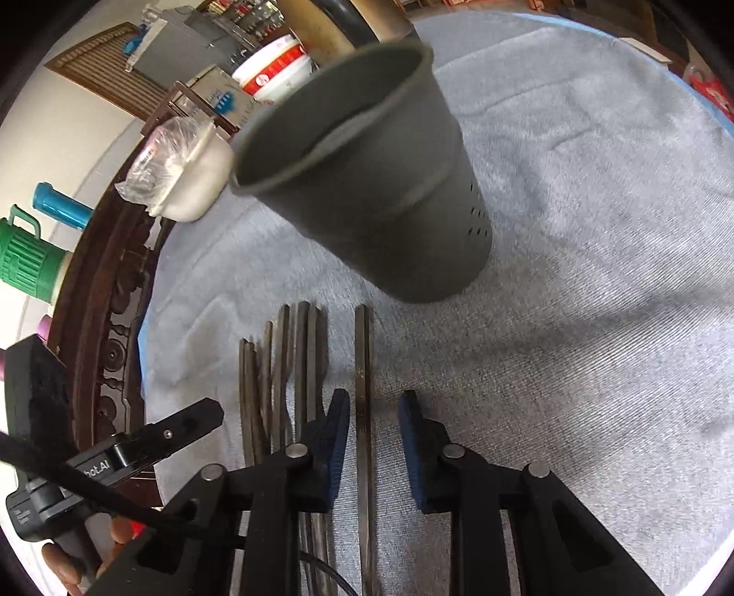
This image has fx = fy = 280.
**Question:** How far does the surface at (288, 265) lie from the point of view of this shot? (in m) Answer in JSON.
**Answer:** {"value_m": 0.206}

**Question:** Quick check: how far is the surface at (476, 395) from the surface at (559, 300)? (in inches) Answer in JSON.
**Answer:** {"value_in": 2.3}

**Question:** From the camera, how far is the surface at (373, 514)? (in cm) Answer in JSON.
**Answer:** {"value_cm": 12.2}

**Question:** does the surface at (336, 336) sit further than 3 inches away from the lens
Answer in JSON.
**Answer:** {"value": true}

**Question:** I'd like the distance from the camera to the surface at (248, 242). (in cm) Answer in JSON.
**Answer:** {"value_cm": 25.2}

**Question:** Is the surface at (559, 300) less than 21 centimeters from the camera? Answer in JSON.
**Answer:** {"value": true}

